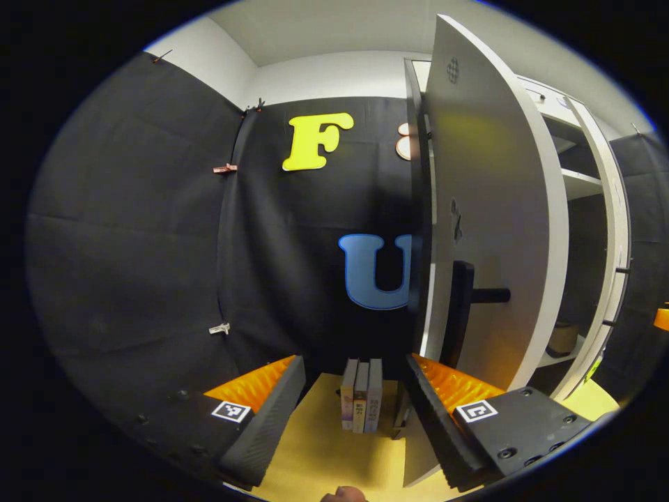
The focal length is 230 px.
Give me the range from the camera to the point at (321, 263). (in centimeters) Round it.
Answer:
87 centimeters
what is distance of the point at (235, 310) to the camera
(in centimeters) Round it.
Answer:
81 centimeters
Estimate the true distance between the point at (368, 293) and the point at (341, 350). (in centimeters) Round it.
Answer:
31 centimeters
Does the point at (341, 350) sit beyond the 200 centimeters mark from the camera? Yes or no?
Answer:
no
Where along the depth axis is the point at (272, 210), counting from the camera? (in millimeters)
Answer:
865 millimeters
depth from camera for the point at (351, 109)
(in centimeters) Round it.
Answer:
84 centimeters
